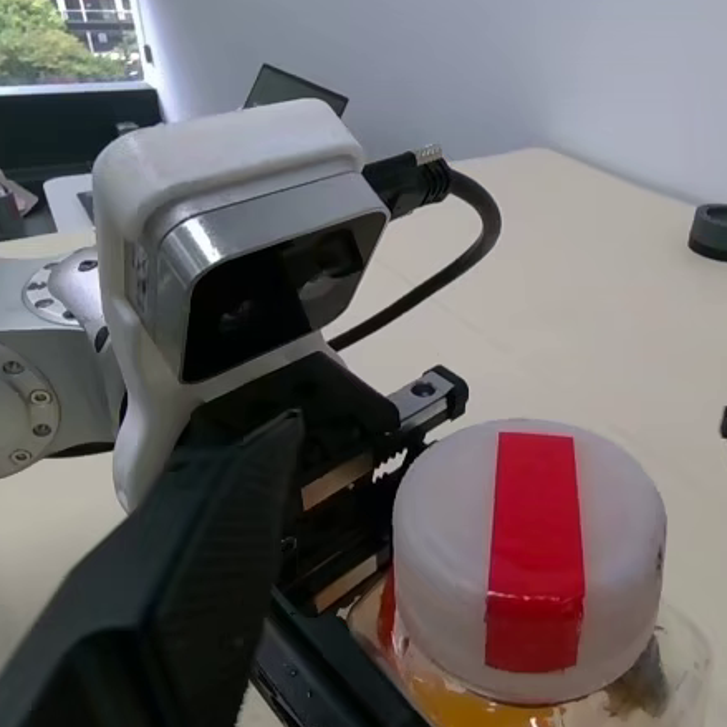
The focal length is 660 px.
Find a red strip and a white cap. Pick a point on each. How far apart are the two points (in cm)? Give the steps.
Red strip: at (534, 610), depth ≈ 8.0 cm
White cap: at (530, 522), depth ≈ 8.8 cm
Offset in the image plane ≈ 0.9 cm
Depth offset = 8.8 - 8.0 = 0.8 cm
Total distance = sqrt(offset in the image plane^2 + depth offset^2) = sqrt(0.9^2 + 0.8^2) = 1.2 cm
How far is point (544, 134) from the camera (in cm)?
83.2
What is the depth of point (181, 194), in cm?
10.4
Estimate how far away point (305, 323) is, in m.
0.146
